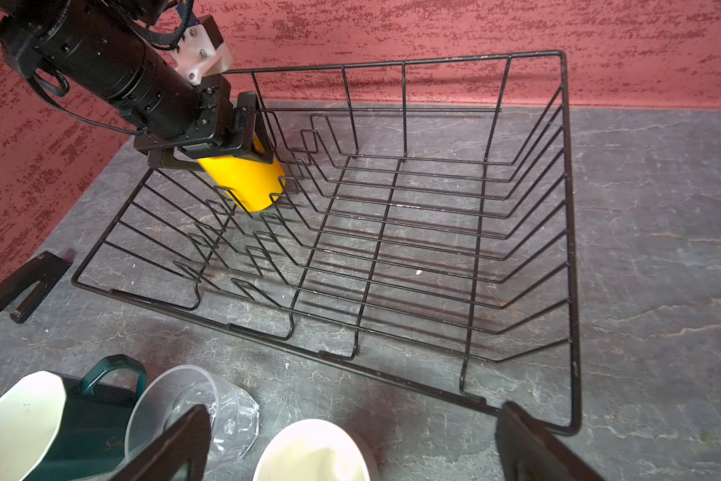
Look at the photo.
The lateral and vertical move bringing the gripper in line with the grey mug seen at (310, 470) is 0.036 metres to the left and 0.196 metres down.
The yellow mug seen at (247, 181) is positioned to the gripper's left.
The fingertips would come level with the yellow mug seen at (247, 181) after a forward move of 0.305 metres.
Relative to where the jaws point in the wrist view, the yellow mug seen at (247, 181) is 0.002 metres up.
